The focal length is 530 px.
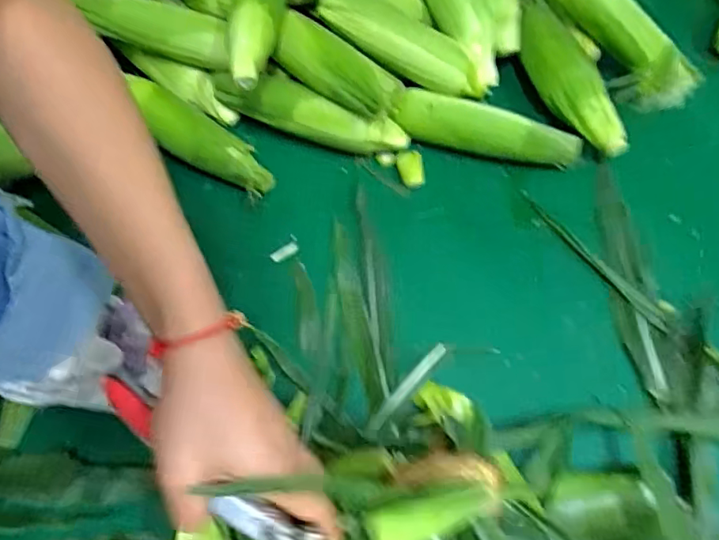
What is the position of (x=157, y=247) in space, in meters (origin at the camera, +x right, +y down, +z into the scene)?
(-0.104, -0.012, 0.263)

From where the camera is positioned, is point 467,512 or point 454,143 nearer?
point 467,512

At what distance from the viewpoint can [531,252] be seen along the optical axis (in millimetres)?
568

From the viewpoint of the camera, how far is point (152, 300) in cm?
26.2

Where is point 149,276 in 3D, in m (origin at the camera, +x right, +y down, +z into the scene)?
(-0.107, 0.003, 0.261)

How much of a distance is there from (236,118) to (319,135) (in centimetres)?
10.5

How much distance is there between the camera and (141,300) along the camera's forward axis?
26.6 centimetres

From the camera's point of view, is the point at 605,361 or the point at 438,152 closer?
the point at 605,361

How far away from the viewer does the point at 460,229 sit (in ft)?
1.912

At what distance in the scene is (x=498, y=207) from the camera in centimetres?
57.6

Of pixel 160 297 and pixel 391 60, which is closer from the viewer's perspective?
pixel 160 297

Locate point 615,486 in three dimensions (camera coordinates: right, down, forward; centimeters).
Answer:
(19.7, 16.6, 44.0)

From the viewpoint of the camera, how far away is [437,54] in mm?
557

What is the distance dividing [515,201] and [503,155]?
0.058 meters

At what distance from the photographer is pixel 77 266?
1.067ft

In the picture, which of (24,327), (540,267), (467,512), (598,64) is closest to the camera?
(24,327)

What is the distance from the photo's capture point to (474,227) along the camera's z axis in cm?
58.0

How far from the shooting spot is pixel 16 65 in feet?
0.780

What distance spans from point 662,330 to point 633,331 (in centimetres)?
2.7

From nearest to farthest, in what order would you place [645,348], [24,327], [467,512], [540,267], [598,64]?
[24,327] < [467,512] < [645,348] < [540,267] < [598,64]

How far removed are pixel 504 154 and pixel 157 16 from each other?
16.42 inches

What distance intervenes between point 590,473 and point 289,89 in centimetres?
46.7

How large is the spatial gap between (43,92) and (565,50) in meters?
0.577
